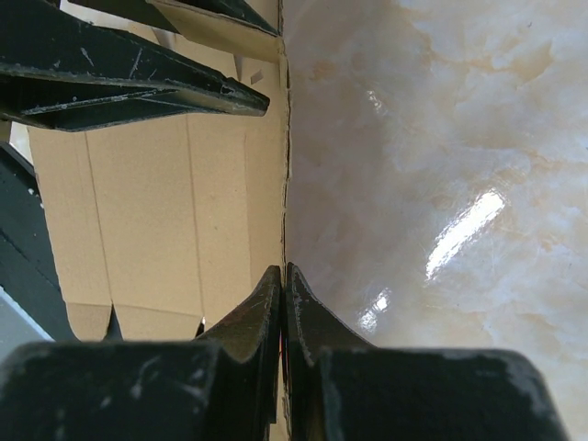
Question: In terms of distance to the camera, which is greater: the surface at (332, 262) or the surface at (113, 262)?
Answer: the surface at (113, 262)

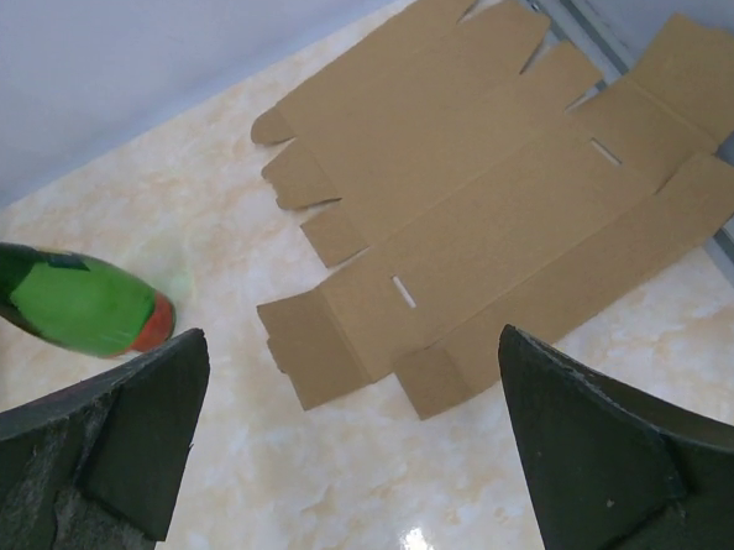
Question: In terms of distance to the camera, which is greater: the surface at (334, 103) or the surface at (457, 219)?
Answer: the surface at (334, 103)

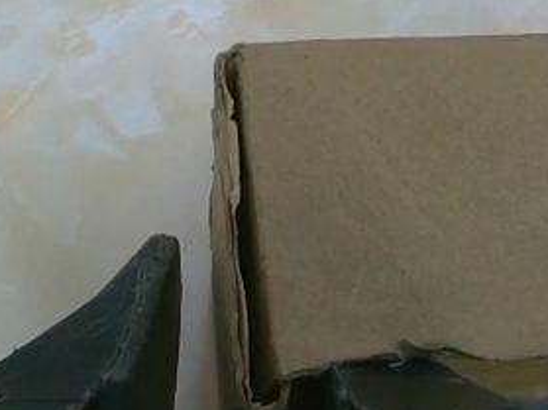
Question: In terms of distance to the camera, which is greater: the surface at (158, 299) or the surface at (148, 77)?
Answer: the surface at (148, 77)

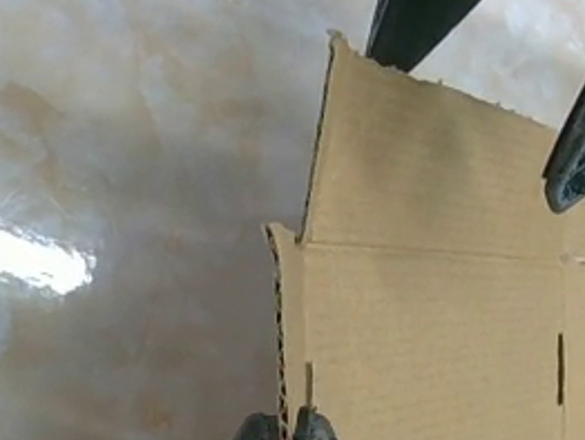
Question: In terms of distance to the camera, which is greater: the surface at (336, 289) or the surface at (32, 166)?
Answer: the surface at (32, 166)

